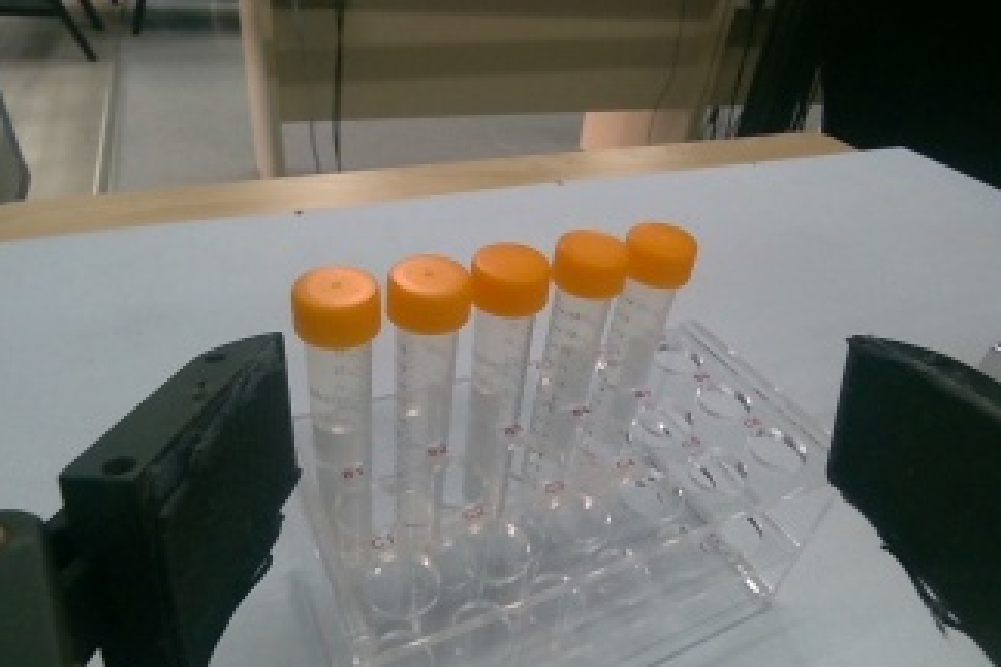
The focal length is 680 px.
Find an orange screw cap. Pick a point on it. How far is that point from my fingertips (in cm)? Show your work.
Where the fingertips would meet: pixel (551, 371), depth: about 11.2 cm
Orange screw cap: pixel (509, 268), depth: about 17.3 cm
Forward = object depth - fingertip depth = 17.3 - 11.2 = 6.1 cm
Right of the fingertips: about -0.5 cm
Down from the fingertips: about -2.5 cm
Straight-line distance = sqrt(forward^2 + right^2 + down^2) = sqrt(6.1^2 + (-0.5)^2 + (-2.5)^2) = 6.6 cm
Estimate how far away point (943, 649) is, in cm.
23.3
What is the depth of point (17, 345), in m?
0.31
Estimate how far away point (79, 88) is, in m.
2.63
